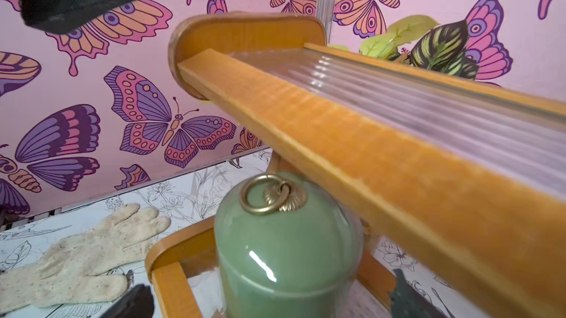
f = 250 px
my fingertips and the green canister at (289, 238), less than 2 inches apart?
yep
